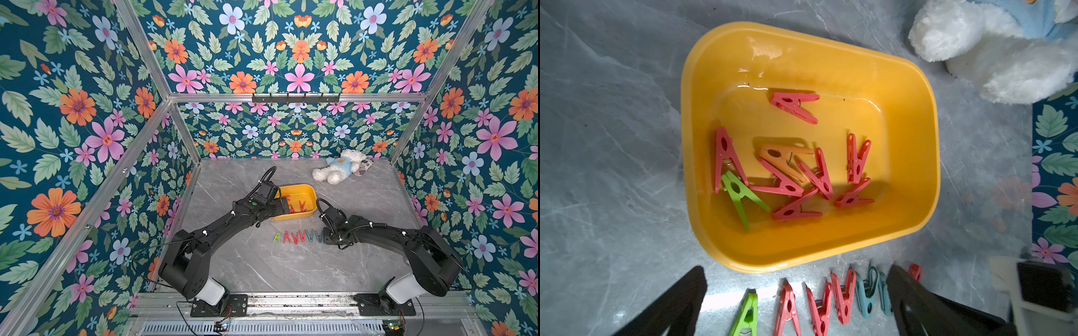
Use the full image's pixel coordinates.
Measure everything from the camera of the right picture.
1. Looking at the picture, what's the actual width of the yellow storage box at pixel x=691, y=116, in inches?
6.5 in
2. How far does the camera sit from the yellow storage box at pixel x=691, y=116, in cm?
The camera is 11.8 cm from the yellow storage box at pixel x=691, y=116.
